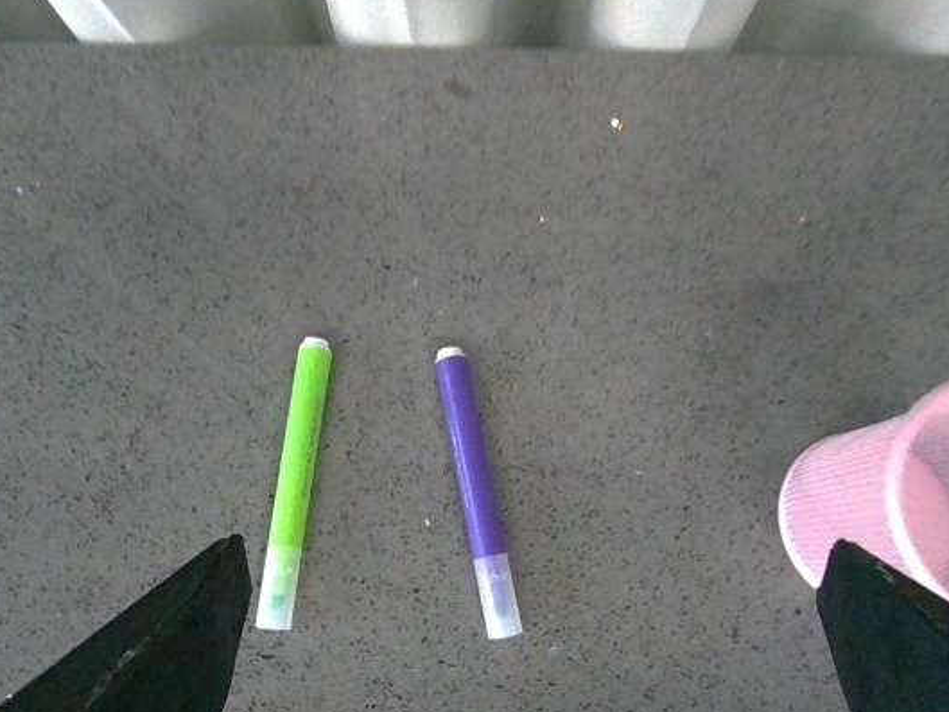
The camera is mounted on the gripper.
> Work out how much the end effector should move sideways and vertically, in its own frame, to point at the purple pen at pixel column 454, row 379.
left 13 millimeters / down 79 millimeters
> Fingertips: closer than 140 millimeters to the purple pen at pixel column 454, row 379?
no
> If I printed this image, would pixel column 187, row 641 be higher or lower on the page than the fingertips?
lower
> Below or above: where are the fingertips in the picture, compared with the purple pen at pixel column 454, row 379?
below
